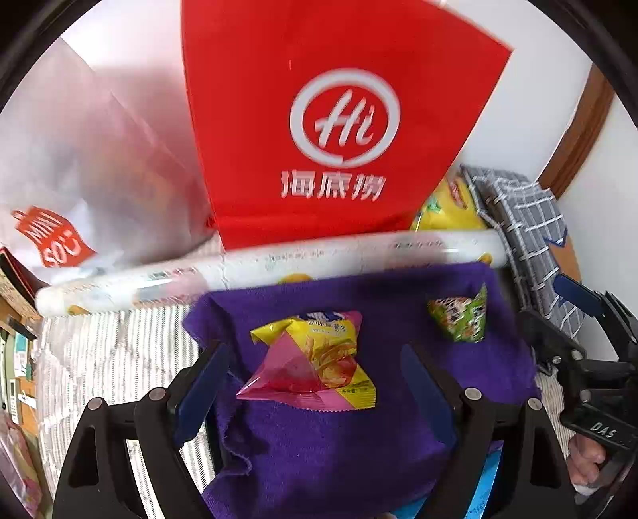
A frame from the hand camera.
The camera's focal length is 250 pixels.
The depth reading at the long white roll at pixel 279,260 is 20.6 cm.
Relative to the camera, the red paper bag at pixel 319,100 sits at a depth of 13.7 cm.
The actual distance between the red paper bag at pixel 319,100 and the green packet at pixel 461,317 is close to 22.1 cm.
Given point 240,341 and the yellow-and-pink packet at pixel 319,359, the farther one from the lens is point 240,341.
